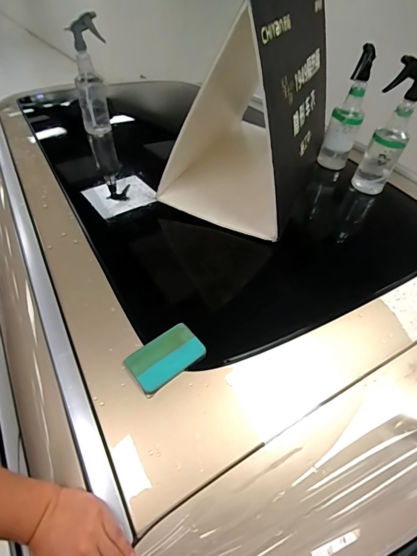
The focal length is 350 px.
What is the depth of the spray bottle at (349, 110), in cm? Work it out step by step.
Opposite edges: (374, 46), (327, 169)
Physical size ≈ 37.2 cm
Size in pixels = sqrt((374 - 327)^2 + (169 - 46)^2) = 132 px
Distance from the camera = focal length * physical size / size in pixels = 350 * 37.2 / 132 = 98.6 cm
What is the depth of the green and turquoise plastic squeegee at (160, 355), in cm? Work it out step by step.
Opposite edges: (134, 379), (195, 335)
Physical size ≈ 12.2 cm
Size in pixels = sqrt((195 - 134)^2 + (379 - 335)^2) = 75 px
Distance from the camera = focal length * physical size / size in pixels = 350 * 12.2 / 75 = 56.9 cm
